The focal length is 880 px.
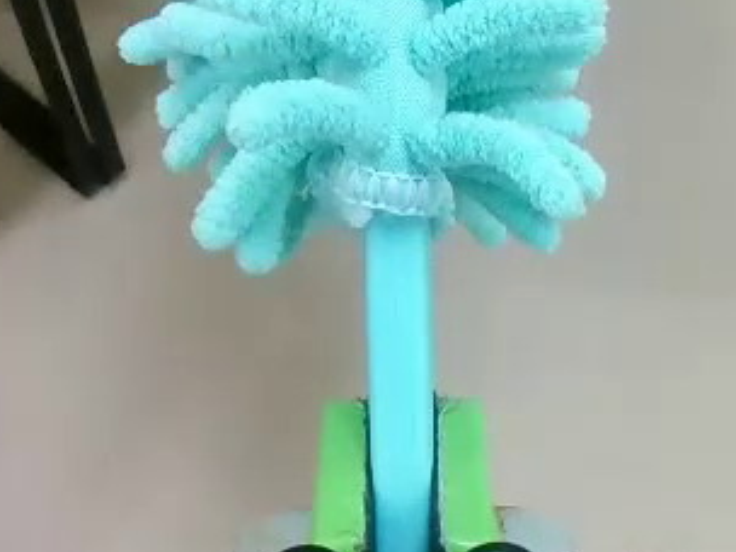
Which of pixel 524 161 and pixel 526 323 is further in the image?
pixel 526 323

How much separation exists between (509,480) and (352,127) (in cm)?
26.5

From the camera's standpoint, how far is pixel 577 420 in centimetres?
36.4

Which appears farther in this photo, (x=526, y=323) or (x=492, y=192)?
(x=526, y=323)

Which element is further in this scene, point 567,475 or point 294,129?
point 567,475

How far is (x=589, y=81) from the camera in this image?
1.460 feet

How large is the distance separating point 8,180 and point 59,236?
43 millimetres

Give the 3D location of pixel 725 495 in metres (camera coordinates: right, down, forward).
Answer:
(0.154, 0.096, 0.353)

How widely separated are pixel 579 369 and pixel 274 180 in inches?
11.05

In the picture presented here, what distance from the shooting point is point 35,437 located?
1.129 ft

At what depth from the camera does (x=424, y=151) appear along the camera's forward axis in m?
0.121

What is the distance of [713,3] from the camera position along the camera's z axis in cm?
48.0

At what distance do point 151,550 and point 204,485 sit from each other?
34 mm

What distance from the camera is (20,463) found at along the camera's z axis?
33.9cm

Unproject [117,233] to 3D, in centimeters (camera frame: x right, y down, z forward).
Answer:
(-11.4, -1.9, 38.8)

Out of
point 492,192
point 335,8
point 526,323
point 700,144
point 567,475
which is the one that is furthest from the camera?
point 700,144

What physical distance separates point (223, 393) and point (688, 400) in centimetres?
20.2

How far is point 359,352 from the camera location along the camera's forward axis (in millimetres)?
371

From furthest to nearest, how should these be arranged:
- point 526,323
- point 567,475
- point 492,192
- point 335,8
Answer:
1. point 526,323
2. point 567,475
3. point 492,192
4. point 335,8

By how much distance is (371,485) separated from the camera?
128mm

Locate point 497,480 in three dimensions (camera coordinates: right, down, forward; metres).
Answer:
(0.053, 0.084, 0.351)

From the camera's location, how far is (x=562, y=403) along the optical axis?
36.7cm

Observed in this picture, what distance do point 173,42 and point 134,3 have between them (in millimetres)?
358
